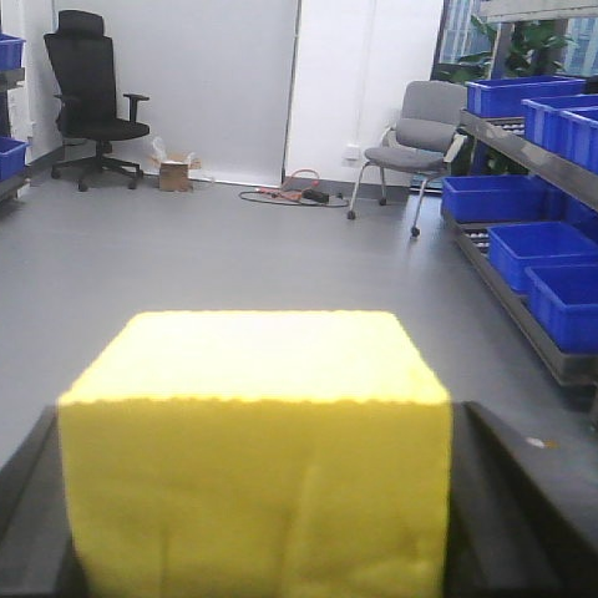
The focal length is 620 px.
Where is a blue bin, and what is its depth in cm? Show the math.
Location: (533, 243)
Opposite edges: (492, 266), (578, 230)
Span in pixels = √((578 − 492)² + (266 − 230)²) = 93 px
Physical span ≈ 36.0 cm
Depth = focal length × physical span ÷ span in pixels = 620 × 36.0 ÷ 93 = 240.0 cm
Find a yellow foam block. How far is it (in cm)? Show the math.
Location: (254, 454)
Opposite edges: (62, 454), (449, 454)
Span in pixels = 449 − 62 = 387 px
Physical span ≈ 4.8 cm
Depth = focal length × physical span ÷ span in pixels = 620 × 4.8 ÷ 387 = 7.7 cm
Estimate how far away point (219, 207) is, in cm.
380.5
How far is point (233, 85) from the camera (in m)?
4.140
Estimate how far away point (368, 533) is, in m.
0.080
